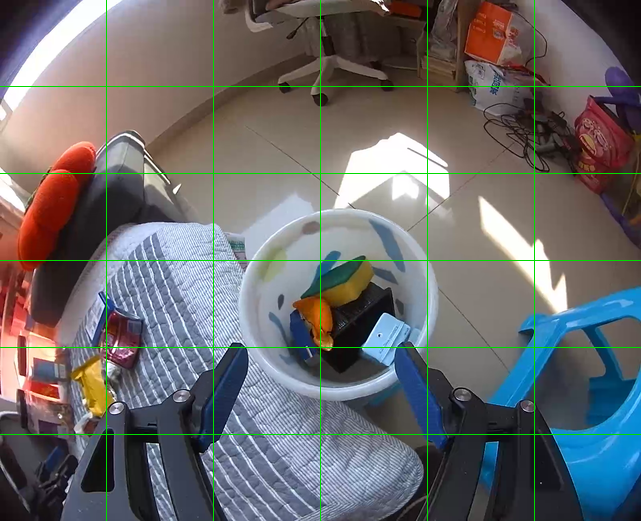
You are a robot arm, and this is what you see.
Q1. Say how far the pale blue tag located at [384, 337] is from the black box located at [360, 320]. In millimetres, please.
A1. approximately 40 mm

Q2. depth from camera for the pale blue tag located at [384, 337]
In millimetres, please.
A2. approximately 250 mm

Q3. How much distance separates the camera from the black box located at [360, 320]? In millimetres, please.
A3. approximately 280 mm

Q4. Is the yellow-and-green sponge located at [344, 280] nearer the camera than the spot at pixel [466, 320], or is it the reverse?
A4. the yellow-and-green sponge located at [344, 280]

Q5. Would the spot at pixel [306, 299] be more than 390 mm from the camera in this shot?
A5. no

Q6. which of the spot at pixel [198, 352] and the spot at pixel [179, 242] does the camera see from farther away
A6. the spot at pixel [179, 242]

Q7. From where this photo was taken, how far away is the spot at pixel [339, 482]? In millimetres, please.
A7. approximately 187 mm

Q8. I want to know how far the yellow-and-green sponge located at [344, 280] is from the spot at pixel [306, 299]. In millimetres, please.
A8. approximately 56 mm

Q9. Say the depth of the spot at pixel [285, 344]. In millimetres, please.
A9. approximately 284 mm

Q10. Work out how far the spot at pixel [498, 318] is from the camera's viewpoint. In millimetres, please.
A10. approximately 448 mm

